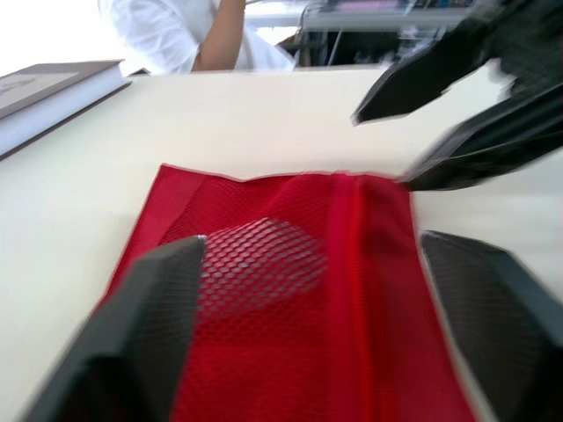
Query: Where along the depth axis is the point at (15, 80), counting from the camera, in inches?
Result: ~17.6 in
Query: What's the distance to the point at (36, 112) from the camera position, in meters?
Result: ~0.376 m
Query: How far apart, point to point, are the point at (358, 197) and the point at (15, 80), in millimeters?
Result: ~496 mm
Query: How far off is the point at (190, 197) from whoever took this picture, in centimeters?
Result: ~22.6 cm
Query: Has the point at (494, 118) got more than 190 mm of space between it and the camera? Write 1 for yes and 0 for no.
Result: 0
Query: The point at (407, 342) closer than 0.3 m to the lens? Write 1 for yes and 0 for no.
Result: 1
